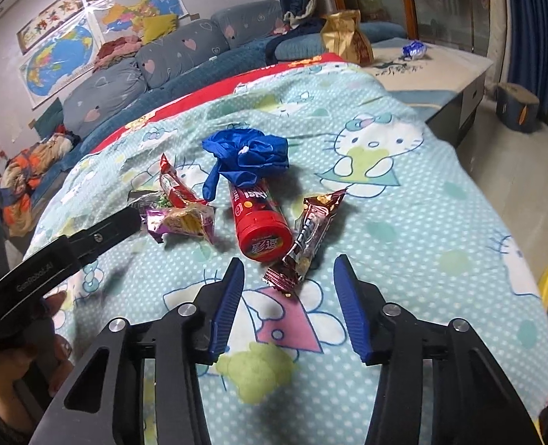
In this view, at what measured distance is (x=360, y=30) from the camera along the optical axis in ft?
2.285

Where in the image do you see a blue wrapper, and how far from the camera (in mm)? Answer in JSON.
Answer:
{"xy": [413, 49], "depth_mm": 732}

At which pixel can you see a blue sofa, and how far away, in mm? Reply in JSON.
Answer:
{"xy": [175, 55], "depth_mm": 1848}

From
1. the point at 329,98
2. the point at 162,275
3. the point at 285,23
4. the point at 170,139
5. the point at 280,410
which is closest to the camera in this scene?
the point at 280,410

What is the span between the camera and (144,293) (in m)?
0.176

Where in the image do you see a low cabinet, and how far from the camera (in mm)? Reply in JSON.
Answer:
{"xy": [434, 71], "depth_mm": 635}

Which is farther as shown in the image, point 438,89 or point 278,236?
point 438,89

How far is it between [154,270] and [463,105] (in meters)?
1.054

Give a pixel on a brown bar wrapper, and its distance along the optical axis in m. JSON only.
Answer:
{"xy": [310, 232], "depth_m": 0.147}

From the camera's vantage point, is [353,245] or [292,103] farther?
[292,103]

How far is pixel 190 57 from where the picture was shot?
1923 millimetres

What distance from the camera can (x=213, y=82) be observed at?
64.39 inches

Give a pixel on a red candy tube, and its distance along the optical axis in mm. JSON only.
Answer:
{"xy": [259, 226], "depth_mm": 146}

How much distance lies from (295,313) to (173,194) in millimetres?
159

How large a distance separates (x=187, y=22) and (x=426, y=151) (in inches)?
119.99

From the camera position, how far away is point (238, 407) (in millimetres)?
103

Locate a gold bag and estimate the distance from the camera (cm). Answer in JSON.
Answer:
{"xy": [346, 35], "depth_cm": 67.8}

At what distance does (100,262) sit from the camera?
216 millimetres

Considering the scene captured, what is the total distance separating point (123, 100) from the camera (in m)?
1.770

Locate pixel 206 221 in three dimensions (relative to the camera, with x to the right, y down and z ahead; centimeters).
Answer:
(-4.9, 0.0, 17.0)

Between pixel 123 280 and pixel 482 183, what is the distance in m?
1.195

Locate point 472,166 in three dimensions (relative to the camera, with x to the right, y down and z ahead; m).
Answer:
(0.910, -0.240, 0.813)

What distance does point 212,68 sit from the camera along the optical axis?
5.416 ft
